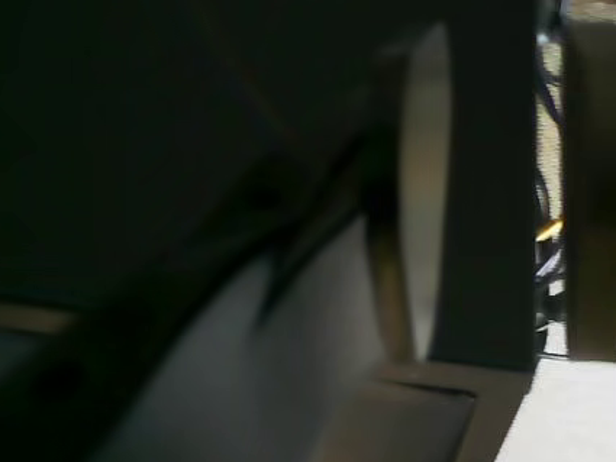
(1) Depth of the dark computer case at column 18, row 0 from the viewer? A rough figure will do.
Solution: Approximately 35 cm
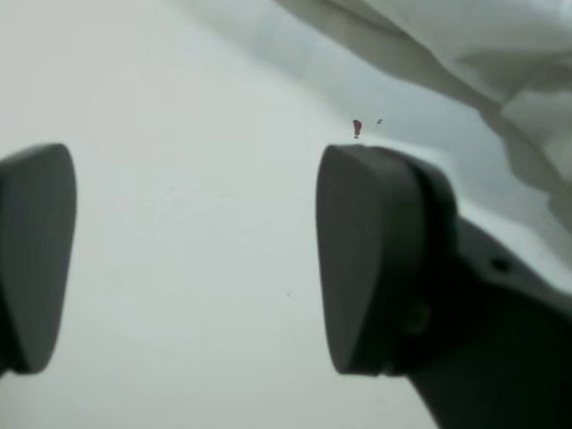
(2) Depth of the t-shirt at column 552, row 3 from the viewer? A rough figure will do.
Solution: Approximately 23 cm
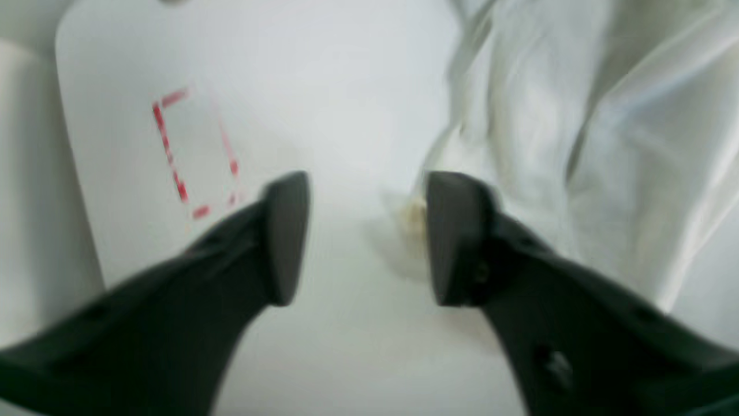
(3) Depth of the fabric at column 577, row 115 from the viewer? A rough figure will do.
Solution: Approximately 25 cm
